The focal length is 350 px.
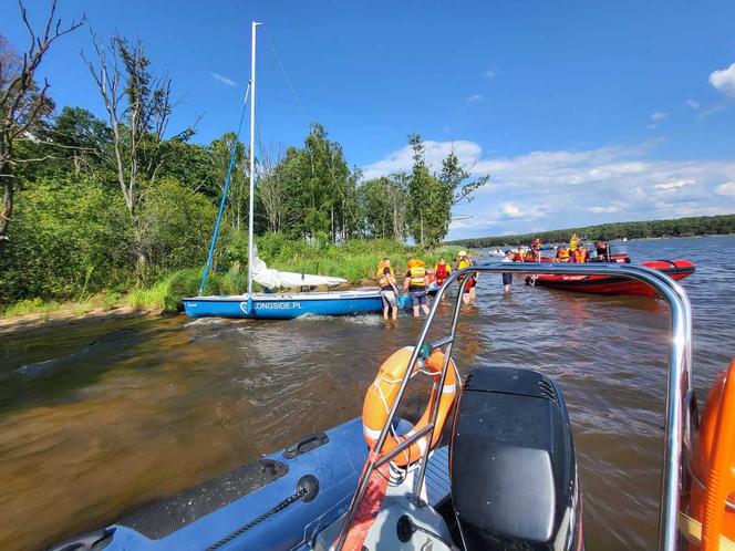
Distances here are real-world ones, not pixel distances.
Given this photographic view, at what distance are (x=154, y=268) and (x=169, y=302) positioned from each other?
11.1 feet

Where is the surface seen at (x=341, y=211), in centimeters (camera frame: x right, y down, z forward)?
(-268, -656, 3634)

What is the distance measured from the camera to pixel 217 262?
15148 millimetres

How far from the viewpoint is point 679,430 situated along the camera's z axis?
926 millimetres

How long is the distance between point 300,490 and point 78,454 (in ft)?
9.82

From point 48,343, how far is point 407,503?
9914 mm

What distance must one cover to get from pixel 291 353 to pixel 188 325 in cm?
430

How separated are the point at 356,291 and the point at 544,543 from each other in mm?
9052

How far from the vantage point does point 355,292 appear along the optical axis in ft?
32.6

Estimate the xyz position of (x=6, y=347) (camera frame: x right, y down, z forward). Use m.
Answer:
(-8.05, 1.62, 7.86)

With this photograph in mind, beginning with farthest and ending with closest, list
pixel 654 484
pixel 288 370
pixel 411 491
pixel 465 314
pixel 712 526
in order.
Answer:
pixel 465 314, pixel 288 370, pixel 654 484, pixel 411 491, pixel 712 526

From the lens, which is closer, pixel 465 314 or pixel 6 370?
pixel 6 370

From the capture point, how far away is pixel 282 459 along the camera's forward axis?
245 centimetres

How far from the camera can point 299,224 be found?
34.0m

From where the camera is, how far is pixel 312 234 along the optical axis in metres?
33.3

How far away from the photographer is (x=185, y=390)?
525cm

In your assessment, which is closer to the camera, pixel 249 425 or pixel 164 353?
pixel 249 425

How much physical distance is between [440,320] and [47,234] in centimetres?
1266

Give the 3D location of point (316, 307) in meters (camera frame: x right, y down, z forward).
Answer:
(-1.41, 0.86, 9.66)

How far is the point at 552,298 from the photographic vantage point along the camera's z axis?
40.7ft

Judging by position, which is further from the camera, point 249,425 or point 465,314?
point 465,314

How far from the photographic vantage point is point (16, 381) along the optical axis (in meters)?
5.91

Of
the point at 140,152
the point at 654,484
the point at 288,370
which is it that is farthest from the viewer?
the point at 140,152
